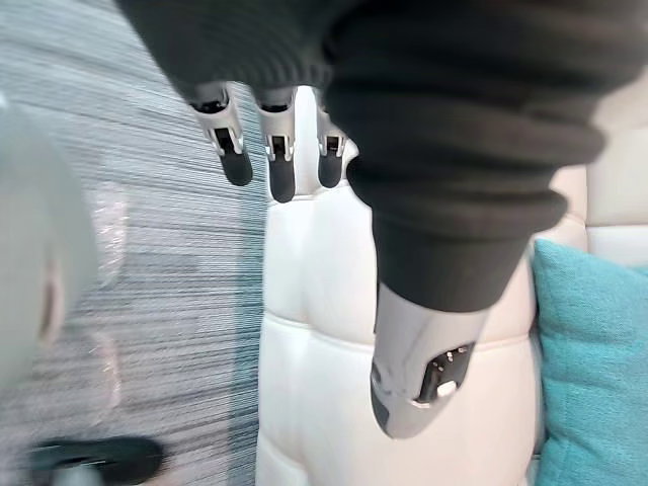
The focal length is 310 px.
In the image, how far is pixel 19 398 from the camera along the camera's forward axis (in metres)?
0.42

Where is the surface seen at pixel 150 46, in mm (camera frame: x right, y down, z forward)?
(-41, -47, 70)

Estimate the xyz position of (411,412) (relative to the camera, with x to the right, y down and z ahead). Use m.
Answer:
(0.021, 0.043, 0.081)

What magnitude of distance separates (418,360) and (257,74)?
7.7cm

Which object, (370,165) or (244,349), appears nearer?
(370,165)

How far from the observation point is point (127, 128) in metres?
0.52

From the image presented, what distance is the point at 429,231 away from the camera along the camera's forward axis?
61 mm

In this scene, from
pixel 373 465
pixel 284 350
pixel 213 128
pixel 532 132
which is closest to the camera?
pixel 532 132

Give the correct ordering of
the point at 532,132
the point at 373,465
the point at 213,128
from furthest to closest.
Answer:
1. the point at 373,465
2. the point at 213,128
3. the point at 532,132

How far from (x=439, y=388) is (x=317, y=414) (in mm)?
383

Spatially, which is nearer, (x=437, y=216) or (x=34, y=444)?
(x=437, y=216)

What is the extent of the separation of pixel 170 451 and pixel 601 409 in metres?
0.65

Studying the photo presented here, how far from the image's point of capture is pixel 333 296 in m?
0.39

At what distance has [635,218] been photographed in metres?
0.61

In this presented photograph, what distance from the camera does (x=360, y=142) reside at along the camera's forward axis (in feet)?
0.21

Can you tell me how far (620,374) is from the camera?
0.37 m

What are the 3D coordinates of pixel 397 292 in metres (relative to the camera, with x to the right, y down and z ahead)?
(0.015, 0.009, 0.070)

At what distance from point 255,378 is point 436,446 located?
387mm

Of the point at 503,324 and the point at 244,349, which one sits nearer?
the point at 503,324

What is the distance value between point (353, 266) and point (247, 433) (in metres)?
0.46

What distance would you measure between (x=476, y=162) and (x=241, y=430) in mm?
684

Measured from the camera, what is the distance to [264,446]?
0.53 metres

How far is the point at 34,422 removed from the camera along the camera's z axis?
16.79 inches
